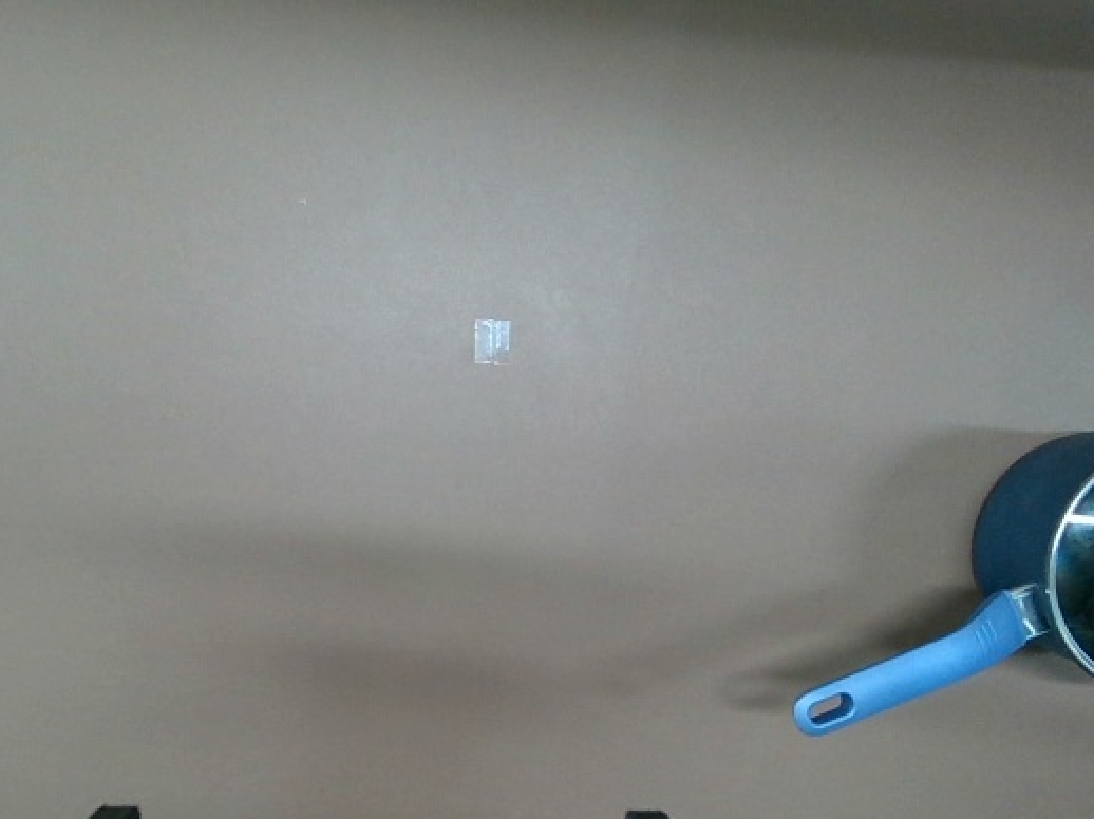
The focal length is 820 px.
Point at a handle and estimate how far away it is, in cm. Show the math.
Position in the image: (1006, 621)
Edge pixels: (802, 730), (1036, 607)
Size in pixels = √((1036 − 802)² + (730 − 607)²) = 264 px
Physical size ≈ 16.8 cm
Distance = focal length × physical size ÷ size in pixels = 820 × 16.8 ÷ 264 = 52.2 cm
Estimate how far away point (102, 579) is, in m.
0.594
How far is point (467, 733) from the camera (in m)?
0.605
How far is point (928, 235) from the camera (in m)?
0.547
